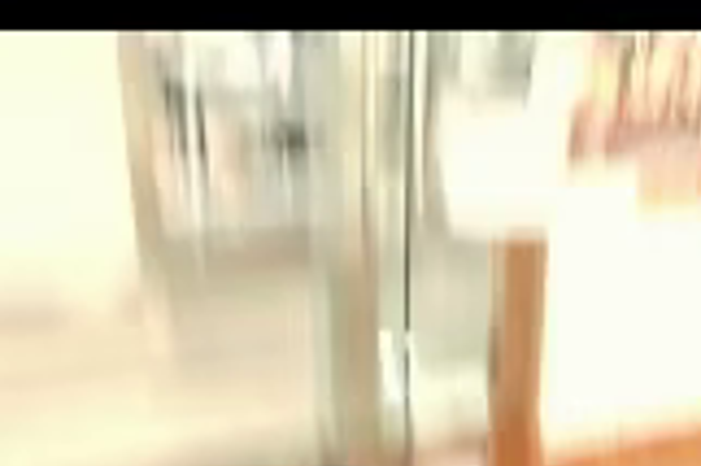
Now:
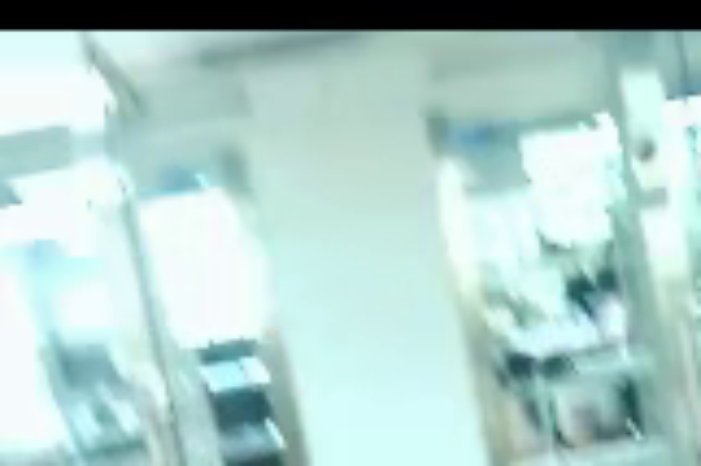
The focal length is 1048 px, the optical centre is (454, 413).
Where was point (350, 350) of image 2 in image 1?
out of view
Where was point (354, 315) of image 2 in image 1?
out of view
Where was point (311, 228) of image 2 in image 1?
out of view
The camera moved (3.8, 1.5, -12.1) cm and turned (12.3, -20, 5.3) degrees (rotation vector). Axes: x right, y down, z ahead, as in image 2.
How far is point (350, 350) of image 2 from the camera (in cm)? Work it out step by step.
Same point in image 1: out of view, so can't triangulate
Depth ~ 228.0 cm
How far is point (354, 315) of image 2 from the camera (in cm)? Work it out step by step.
Same point in image 1: out of view, so can't triangulate
Depth ~ 227.9 cm
